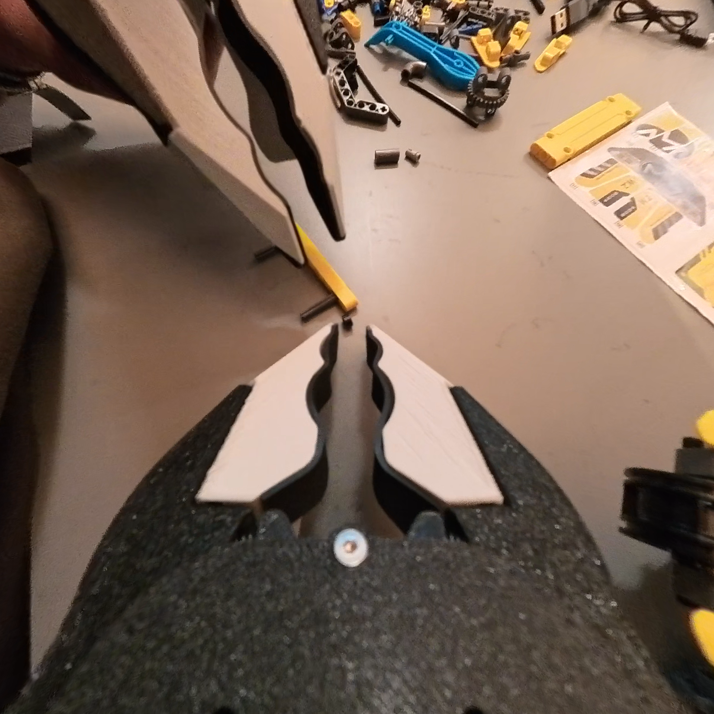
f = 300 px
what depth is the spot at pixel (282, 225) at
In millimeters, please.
131 mm

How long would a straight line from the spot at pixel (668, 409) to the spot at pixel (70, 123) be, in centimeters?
41.5 cm

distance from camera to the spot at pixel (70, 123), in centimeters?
20.9 cm

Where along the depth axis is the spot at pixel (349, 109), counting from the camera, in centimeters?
21.2 cm

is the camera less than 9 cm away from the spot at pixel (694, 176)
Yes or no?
No

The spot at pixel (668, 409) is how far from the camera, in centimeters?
15.9 cm

